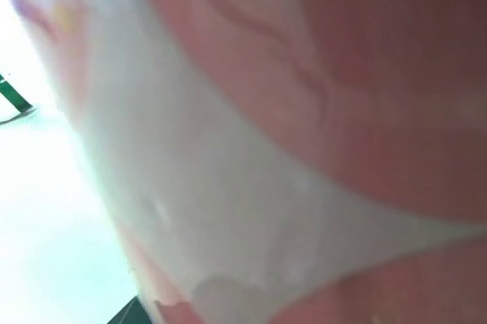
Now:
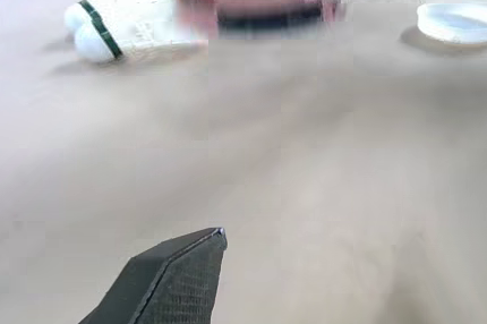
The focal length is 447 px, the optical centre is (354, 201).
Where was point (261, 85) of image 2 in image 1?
hidden
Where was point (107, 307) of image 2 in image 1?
on the gripper
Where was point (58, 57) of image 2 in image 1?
out of view
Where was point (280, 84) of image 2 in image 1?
hidden
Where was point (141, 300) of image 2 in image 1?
on the gripper
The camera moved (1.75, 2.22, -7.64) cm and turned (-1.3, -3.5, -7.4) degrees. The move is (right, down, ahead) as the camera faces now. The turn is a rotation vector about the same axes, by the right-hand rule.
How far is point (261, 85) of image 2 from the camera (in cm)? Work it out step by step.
In image 1: hidden, so can't triangulate
Depth by eye ≈ 26.2 cm
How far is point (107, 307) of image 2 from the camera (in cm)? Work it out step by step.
In image 1: it moves with the camera, so can't triangulate
Depth by eye ≈ 6.6 cm
